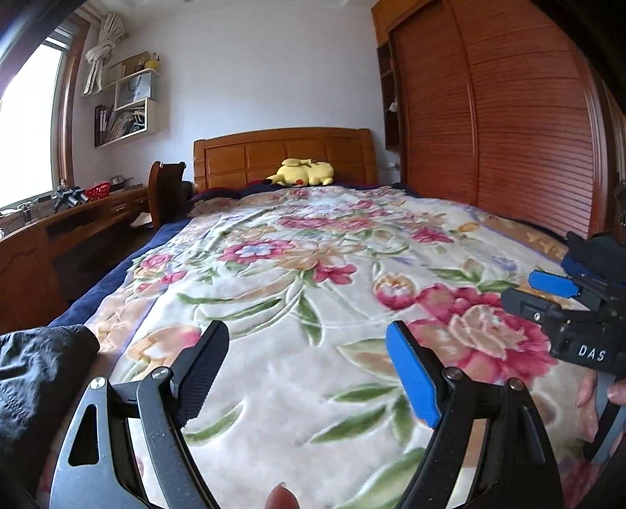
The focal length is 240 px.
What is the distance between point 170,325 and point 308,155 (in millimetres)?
1708

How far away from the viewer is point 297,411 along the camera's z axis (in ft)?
0.699

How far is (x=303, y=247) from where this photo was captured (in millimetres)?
669

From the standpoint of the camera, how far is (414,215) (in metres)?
0.940

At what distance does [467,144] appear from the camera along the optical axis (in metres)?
0.945

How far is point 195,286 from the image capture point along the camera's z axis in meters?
0.475

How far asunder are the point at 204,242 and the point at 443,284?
72.5cm

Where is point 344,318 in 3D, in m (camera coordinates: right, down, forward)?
(0.059, 0.084, 0.360)

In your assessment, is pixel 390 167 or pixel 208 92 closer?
pixel 208 92

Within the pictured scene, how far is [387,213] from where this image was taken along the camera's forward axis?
1.013 meters

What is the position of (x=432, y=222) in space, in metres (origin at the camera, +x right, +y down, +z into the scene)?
(0.487, -0.157, 0.831)

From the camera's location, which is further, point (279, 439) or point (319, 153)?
point (319, 153)

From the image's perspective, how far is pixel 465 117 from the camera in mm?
894

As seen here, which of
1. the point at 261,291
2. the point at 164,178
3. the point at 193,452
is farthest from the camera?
the point at 164,178

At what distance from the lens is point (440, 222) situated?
2.635 feet

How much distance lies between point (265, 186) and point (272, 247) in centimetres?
97.0

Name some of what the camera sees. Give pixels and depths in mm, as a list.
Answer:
- plush floral blanket (313, 274): 510 mm
- yellow plush toy (305, 172): 1593 mm

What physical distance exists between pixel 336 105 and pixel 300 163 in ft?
2.224
